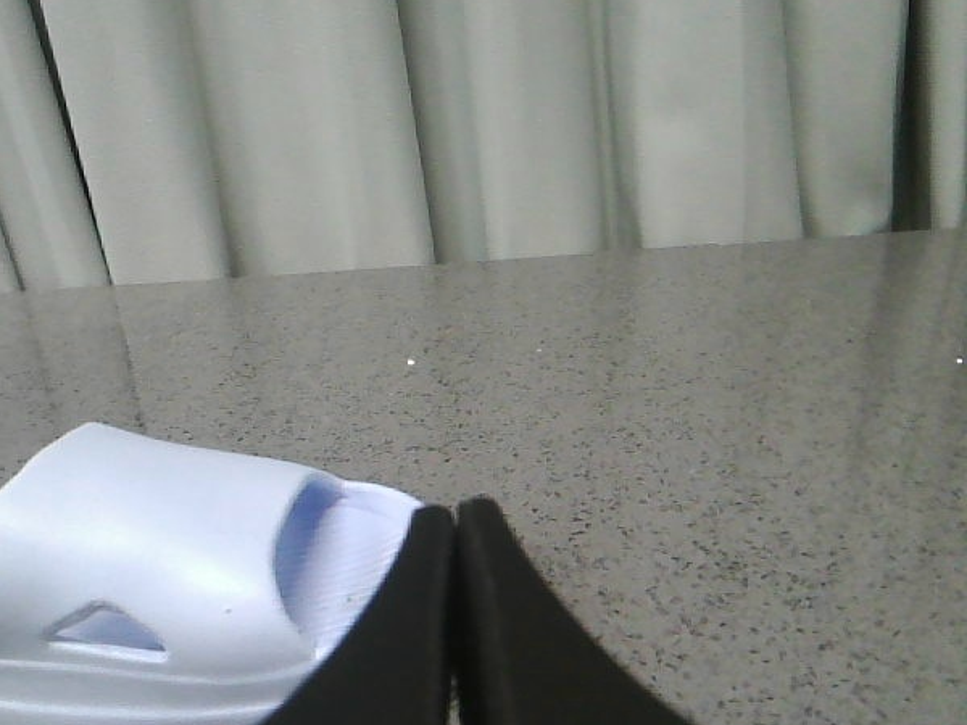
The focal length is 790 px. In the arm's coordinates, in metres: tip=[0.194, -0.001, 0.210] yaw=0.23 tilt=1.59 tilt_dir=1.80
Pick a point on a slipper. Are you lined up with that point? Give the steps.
Slipper: at (149, 588)
Going straight down, the gripper lands: below the image
Offset right in the image ≈ -0.085 m
Offset up in the image ≈ 0.075 m
Image right, in the arm's axes = (cos(yaw), sin(yaw)) = (cos(0.23), sin(0.23)) = (0.974, 0.228)
Image up, in the arm's axes = (-sin(yaw), cos(yaw)) = (-0.228, 0.974)
Move = offset right · image right + offset up · image up = -0.085 · (0.974, 0.228) + 0.075 · (-0.228, 0.974) = (-0.100, 0.054) m
Goal = tip + move = (0.194, -0.001) + (-0.100, 0.054) = (0.094, 0.053) m
Distance to move = √((-0.100)² + 0.054²) = 0.114 m
Lined up (within 0.02 m)? 0.114 ≥ 0.02, so no
